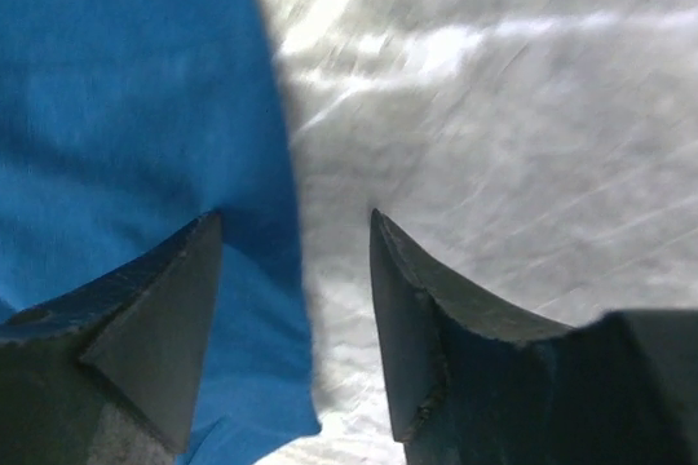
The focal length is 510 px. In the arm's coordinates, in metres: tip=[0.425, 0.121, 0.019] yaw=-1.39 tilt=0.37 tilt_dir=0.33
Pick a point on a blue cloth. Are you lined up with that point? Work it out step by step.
Blue cloth: at (84, 102)
Going straight down, the gripper lands at: (294, 219)
Error right in the picture: about -0.055 m
Error up in the picture: about 0.037 m
Picture right, in the arm's axes = (cos(yaw), sin(yaw)) = (cos(-1.39), sin(-1.39)) = (0.180, -0.984)
Picture up, in the arm's axes = (-sin(yaw), cos(yaw)) = (0.984, 0.180)
Move = error right * picture right + error up * picture up = -0.055 * (0.180, -0.984) + 0.037 * (0.984, 0.180) = (0.027, 0.061) m
Goal = tip + move = (0.425, 0.121) + (0.027, 0.061) = (0.452, 0.182) m
Distance to move = sqrt(0.027^2 + 0.061^2) = 0.067 m
Lined up (within 0.02 m)? 0.067 >= 0.02, so no
